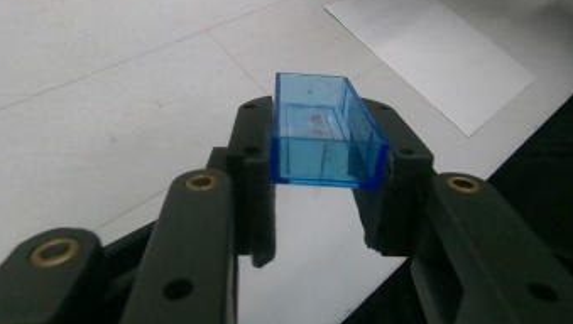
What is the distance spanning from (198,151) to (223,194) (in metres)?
0.139

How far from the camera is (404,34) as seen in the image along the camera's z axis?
29.6 cm

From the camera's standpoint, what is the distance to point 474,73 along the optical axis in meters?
0.286

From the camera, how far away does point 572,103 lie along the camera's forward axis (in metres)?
0.321

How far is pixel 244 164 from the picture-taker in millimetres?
84

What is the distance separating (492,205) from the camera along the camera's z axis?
73mm

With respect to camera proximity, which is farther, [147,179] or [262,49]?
[262,49]

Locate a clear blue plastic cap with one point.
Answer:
(323, 134)

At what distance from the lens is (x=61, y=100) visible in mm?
210

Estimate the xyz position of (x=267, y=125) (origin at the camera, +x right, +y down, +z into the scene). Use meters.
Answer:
(-0.005, -0.010, 0.100)

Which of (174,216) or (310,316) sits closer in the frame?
(174,216)

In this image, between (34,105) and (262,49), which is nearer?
(34,105)

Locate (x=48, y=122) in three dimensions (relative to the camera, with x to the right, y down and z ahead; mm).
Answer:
(-132, -22, 202)

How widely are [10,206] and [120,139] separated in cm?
6.0

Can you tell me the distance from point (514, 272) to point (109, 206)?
17.8 centimetres

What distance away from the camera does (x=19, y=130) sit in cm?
19.6

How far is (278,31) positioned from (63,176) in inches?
6.78

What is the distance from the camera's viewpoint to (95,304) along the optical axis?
61 millimetres
